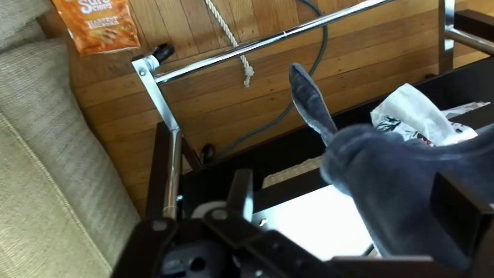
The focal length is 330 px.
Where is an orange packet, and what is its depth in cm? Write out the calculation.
Position in the image: (91, 2)
Edges: (64, 22), (129, 8)
Span in pixels = sqrt((129 - 64)^2 + (22 - 8)^2) = 66 px
True span: about 13.7 cm
Depth = focal length * true span / span in pixels = 330 * 13.7 / 66 = 68.5 cm
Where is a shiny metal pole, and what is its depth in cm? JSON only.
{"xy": [170, 76], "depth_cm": 72.1}
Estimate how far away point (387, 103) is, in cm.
60.4
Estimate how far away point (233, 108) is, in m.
0.903
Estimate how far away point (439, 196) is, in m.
0.152
